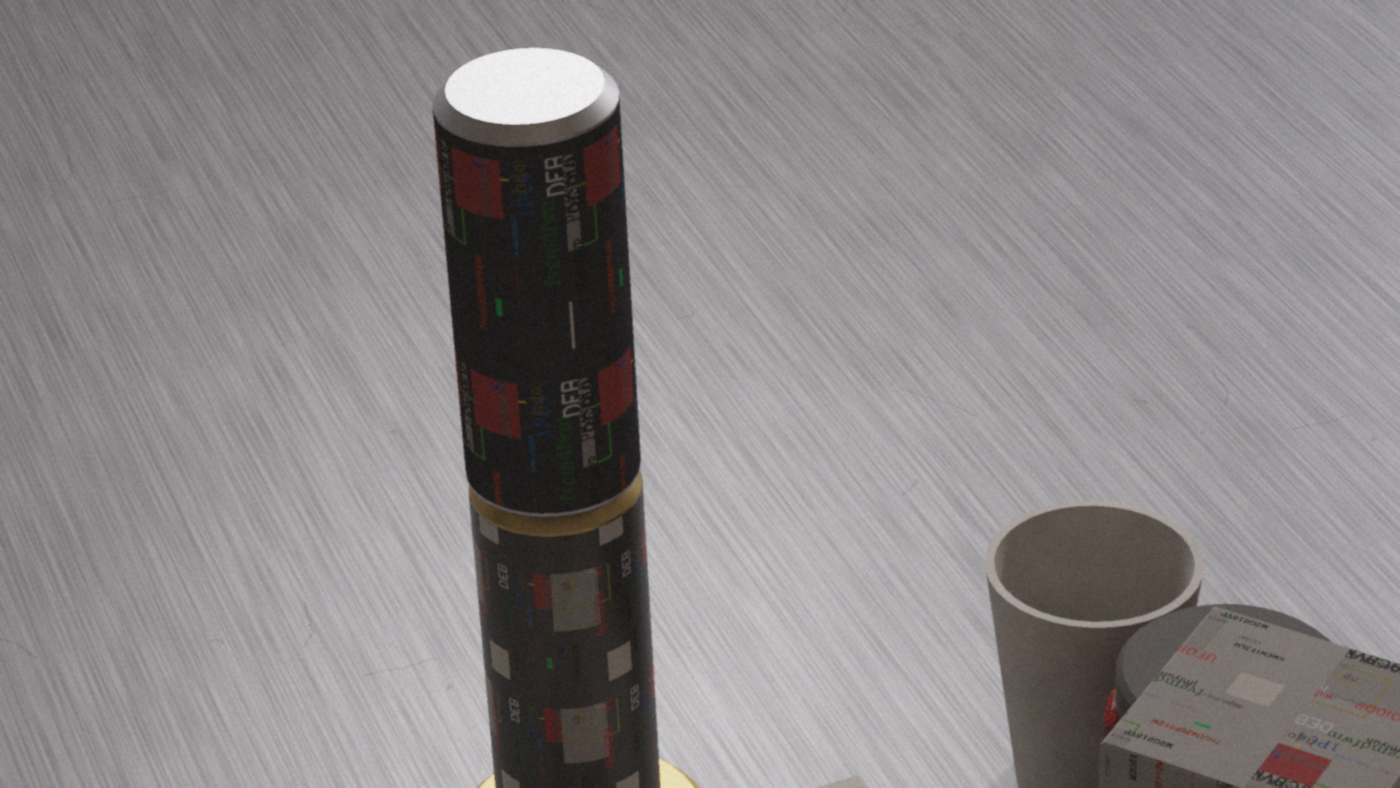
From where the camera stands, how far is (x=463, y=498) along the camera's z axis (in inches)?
55.56

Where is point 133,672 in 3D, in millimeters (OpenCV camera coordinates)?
(-203, 100, 1327)

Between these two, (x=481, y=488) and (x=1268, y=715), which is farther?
(x=481, y=488)

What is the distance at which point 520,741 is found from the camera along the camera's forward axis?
1.149 metres

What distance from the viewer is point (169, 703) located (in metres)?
1.311

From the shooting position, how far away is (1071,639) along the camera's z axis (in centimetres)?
118.3

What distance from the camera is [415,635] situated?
52.70 inches

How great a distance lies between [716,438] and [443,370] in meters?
0.123

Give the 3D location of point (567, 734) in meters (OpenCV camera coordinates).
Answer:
(-0.041, 0.105, 1.142)

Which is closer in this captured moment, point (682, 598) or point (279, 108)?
point (682, 598)

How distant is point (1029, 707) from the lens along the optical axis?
1213mm

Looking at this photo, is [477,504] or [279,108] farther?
[279,108]

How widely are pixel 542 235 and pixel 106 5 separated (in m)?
0.785

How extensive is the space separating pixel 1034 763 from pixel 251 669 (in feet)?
0.950

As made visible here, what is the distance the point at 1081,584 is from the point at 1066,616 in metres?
0.013

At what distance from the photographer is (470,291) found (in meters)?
1.061

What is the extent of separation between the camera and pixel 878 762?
126.6cm
